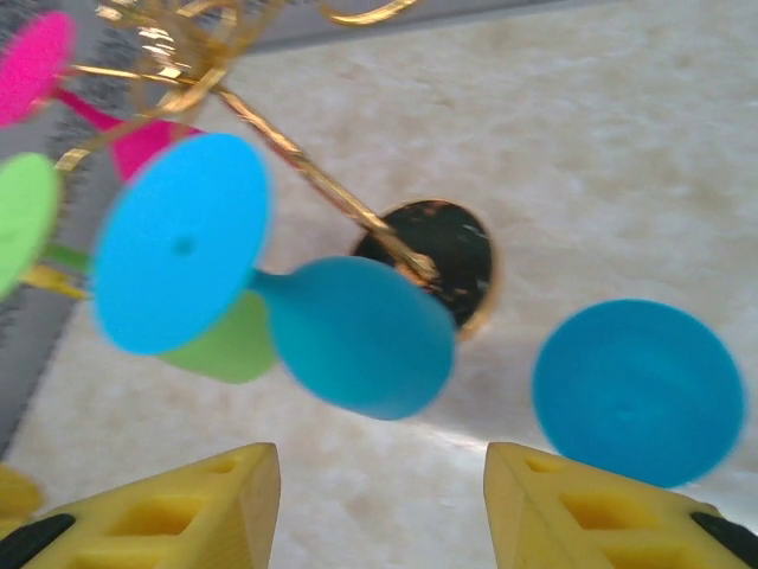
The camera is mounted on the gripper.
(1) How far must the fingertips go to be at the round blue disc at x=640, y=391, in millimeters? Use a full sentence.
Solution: The straight-line distance between the gripper tips and the round blue disc at x=640, y=391 is 183 mm.
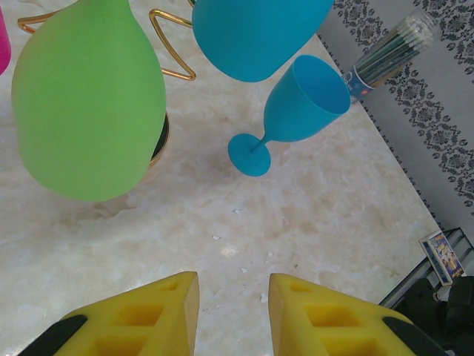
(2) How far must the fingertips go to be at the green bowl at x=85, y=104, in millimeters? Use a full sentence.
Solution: The straight-line distance between the gripper tips and the green bowl at x=85, y=104 is 96 mm.
